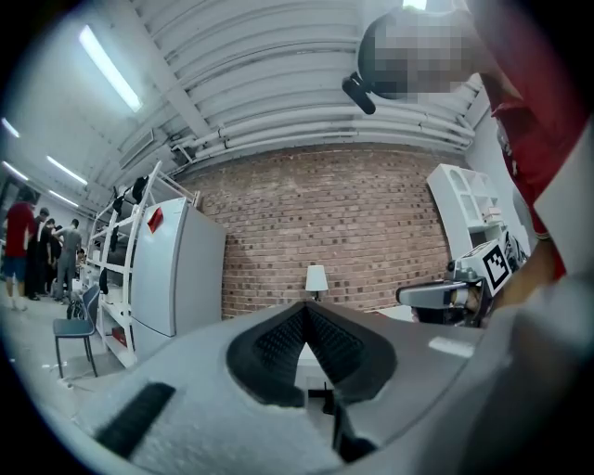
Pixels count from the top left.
the spot at pixel column 372, row 220 vs the spot at pixel column 183, row 137, which is further away
It's the spot at pixel column 183, row 137.

Give the depth of the spot at pixel column 255, row 118 relative to the camera.
The camera is 140.5 centimetres from the spot at pixel column 255, row 118.

What's farther from the viewpoint: the spot at pixel column 277, row 181 or the spot at pixel column 289, row 251?
Probably the spot at pixel column 277, row 181.

Need depth of the spot at pixel column 218, row 246 from the camera.
Maybe 111.6 centimetres.

Depth reading at the spot at pixel column 343, row 237?
Maybe 116.3 centimetres.

